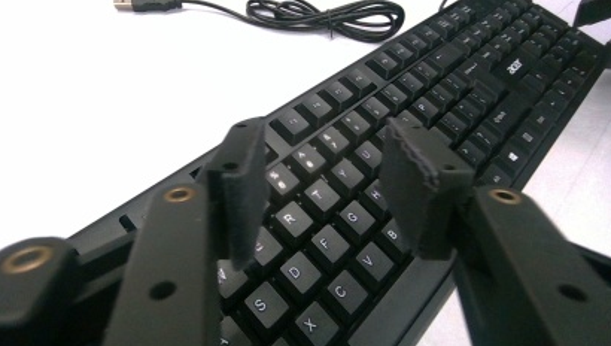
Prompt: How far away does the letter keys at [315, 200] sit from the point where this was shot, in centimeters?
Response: Approximately 15.2 cm.

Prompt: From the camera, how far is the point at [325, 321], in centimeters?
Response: Approximately 12.8 cm.

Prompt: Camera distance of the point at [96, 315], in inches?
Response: Approximately 2.5 in.

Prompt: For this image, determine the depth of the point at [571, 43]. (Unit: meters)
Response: Approximately 0.275 m.

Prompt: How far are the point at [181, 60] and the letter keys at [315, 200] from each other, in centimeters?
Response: Approximately 13.8 cm.

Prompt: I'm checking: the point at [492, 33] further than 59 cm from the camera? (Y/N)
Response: N.

